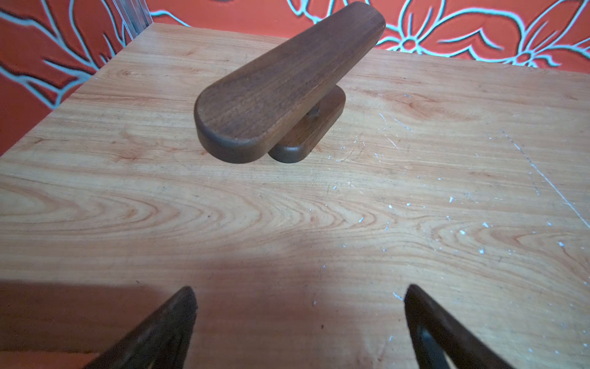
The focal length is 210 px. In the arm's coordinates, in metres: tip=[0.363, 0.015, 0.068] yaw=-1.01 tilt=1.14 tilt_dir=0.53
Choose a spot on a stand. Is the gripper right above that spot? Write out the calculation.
Stand: pixel (280, 86)
Going straight down, the gripper lands at: (293, 312)
Gap right in the image ≈ -0.014 m
Gap up in the image ≈ 0.116 m
Image right, in the arm's axes = (cos(yaw), sin(yaw)) = (cos(-1.01), sin(-1.01)) = (0.532, -0.847)
Image up, in the arm's axes = (-sin(yaw), cos(yaw)) = (0.847, 0.532)
Move = gap right * image right + gap up * image up = -0.014 * (0.532, -0.847) + 0.116 * (0.847, 0.532) = (0.091, 0.074) m
New position = tip + move = (0.363, 0.015) + (0.091, 0.074) = (0.454, 0.089) m
Length of the move = sqrt(0.091^2 + 0.074^2) = 0.117 m
Lined up (within 0.02 m)? 0.117 >= 0.02, so no
